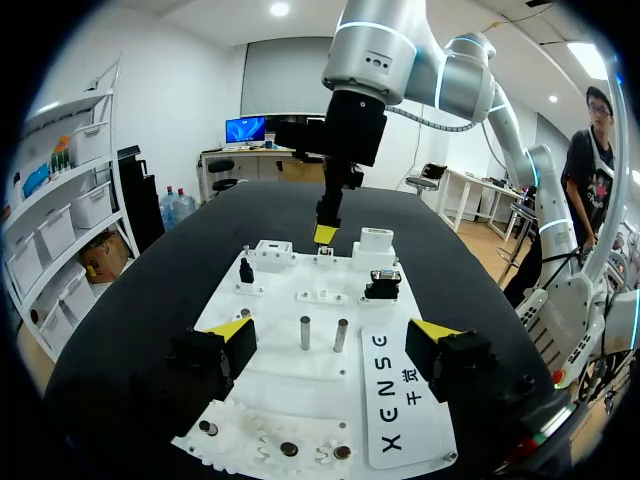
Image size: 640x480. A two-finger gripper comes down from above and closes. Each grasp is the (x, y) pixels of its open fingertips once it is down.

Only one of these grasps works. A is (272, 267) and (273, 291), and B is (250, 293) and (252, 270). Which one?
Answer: B

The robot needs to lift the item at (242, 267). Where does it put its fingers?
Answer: [[231, 279], [267, 283]]

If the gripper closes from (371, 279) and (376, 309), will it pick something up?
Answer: Yes

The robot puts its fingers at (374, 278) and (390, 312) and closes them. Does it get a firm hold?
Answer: Yes

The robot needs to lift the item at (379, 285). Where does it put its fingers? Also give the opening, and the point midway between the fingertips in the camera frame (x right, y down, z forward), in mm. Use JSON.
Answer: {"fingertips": [[352, 290], [407, 296]], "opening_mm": 68, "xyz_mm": [60, 58, 238]}

